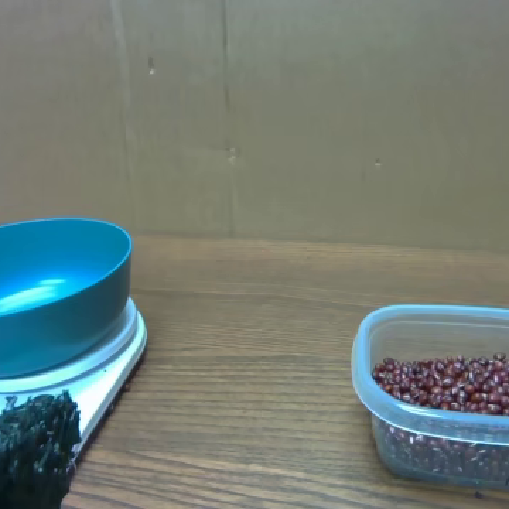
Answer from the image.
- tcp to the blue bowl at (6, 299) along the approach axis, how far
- 27.6 cm
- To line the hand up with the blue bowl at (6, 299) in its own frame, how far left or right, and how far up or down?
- left 26.4 cm / down 13.4 cm
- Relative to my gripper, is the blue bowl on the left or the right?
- left
